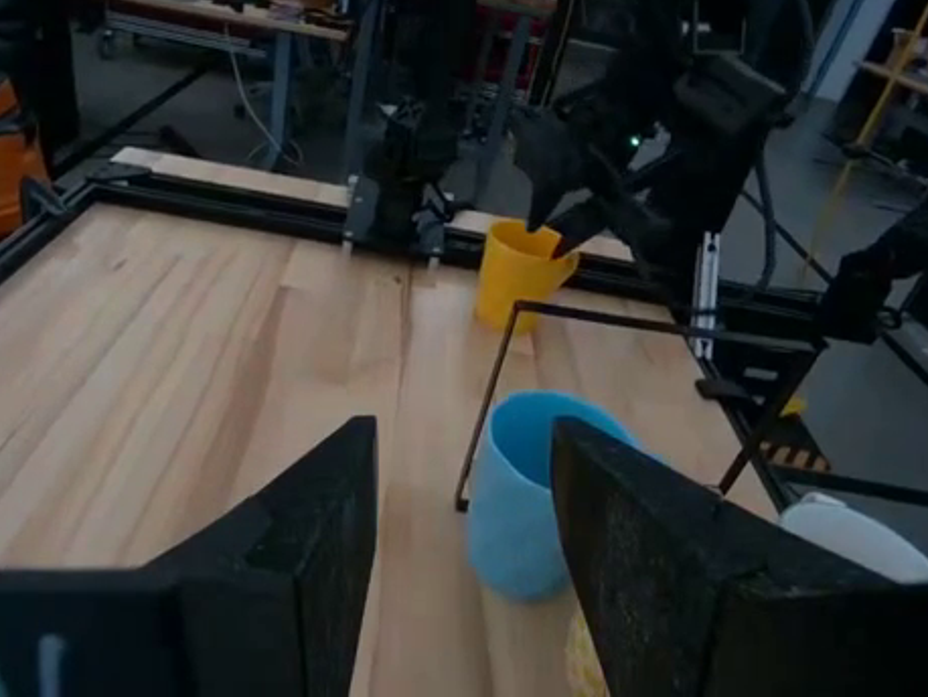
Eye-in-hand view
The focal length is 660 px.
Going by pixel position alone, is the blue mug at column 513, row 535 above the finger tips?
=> no
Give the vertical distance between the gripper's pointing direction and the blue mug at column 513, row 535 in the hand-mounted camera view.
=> down by 0.175 m
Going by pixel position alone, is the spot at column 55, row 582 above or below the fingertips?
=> below
